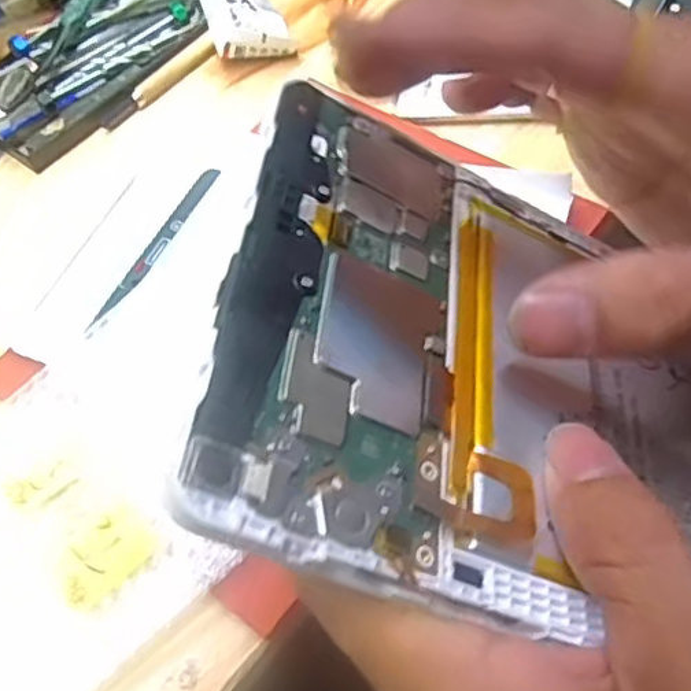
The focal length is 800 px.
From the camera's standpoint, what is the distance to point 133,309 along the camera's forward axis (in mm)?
366

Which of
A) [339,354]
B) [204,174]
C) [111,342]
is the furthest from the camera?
[204,174]

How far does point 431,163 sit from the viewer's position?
0.212 m

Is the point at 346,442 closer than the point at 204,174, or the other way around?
the point at 346,442

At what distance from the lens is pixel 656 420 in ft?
0.680

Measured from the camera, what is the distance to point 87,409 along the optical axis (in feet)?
1.134

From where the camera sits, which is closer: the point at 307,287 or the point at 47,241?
the point at 307,287

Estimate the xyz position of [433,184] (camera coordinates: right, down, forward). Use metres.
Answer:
(0.023, -0.042, 0.208)

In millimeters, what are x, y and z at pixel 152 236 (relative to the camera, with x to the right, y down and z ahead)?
(-98, -56, 403)

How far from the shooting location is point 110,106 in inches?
18.56

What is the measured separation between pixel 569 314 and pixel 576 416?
0.106ft

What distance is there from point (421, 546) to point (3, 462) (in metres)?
0.249

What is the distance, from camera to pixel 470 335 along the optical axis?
189 millimetres

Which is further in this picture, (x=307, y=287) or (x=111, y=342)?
(x=111, y=342)

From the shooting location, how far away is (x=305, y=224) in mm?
177

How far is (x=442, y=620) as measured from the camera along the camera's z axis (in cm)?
15.2

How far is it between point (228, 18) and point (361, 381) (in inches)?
15.60

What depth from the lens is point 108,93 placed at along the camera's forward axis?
0.473 m

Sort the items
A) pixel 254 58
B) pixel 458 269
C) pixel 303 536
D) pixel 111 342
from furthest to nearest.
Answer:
pixel 254 58 > pixel 111 342 > pixel 458 269 > pixel 303 536

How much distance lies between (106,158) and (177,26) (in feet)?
0.356

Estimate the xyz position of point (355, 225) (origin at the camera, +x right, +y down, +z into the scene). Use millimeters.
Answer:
(2, -28, 186)

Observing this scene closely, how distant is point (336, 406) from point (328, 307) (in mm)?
23

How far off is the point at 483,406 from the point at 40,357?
0.259 metres
